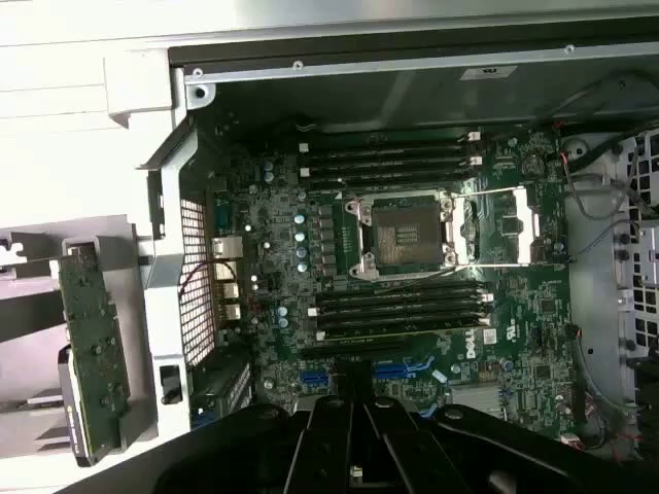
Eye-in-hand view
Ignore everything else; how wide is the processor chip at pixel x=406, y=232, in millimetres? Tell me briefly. Edge to edge, the processor chip at pixel x=406, y=232 spans 56 mm.
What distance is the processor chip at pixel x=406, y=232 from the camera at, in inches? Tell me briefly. The estimated depth of the processor chip at pixel x=406, y=232 from the camera is 13.8 in.
